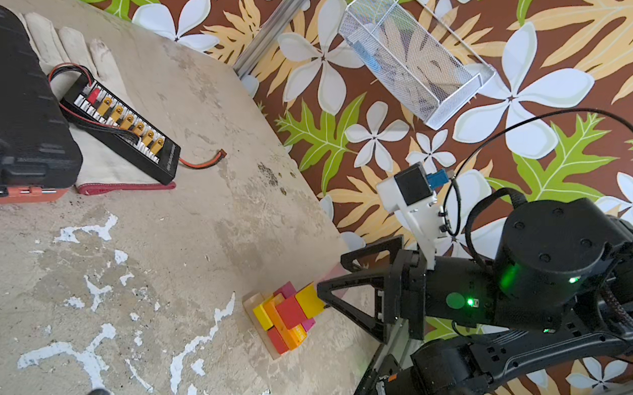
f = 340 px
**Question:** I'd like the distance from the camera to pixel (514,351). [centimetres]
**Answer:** 46.4 cm.

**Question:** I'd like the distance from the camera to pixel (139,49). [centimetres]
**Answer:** 57.2 cm.

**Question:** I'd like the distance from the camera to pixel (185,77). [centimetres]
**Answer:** 64.6 cm.

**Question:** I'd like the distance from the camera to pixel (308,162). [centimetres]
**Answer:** 90.6 cm.

